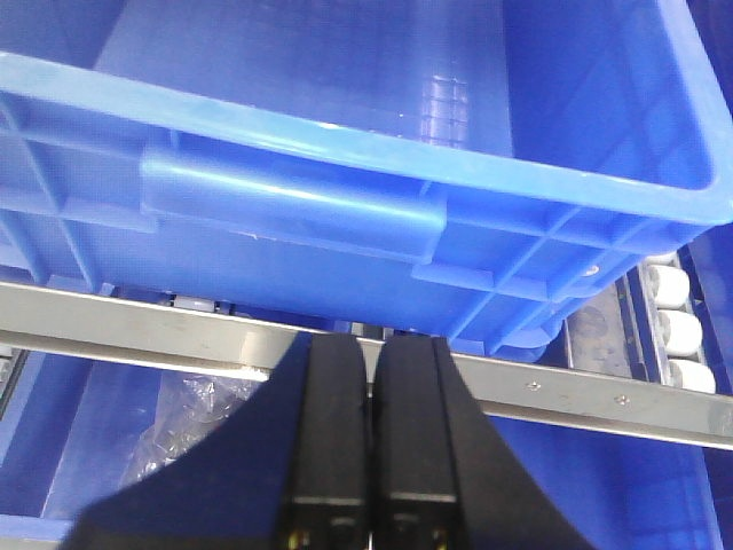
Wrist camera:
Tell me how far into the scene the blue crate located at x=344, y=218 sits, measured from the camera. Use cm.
The blue crate located at x=344, y=218 sits about 19.7 cm away.
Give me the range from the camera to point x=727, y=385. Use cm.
Its depth is about 36.6 cm.
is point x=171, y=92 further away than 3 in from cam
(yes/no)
Yes
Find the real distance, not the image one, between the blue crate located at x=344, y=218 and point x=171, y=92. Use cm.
It comes to 6.9 cm.
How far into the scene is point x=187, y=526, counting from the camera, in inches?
About 2.5 in from the camera.
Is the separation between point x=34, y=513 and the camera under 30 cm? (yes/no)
No
